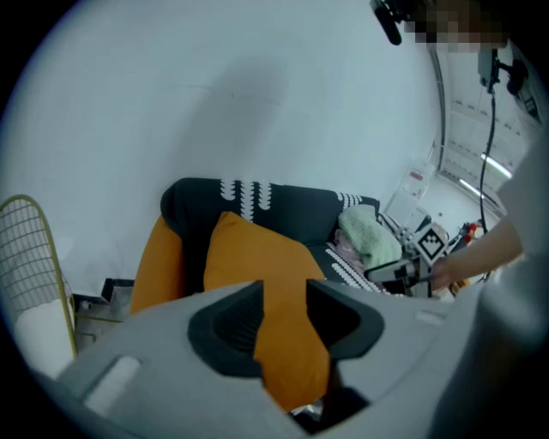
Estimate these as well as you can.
sensor-to-spot at pixel x=392, y=159 distance	93.7 centimeters
the spot at pixel x=171, y=155 depth estimate	32.8 centimeters
the spot at pixel x=340, y=140 depth estimate	59.5 centimeters
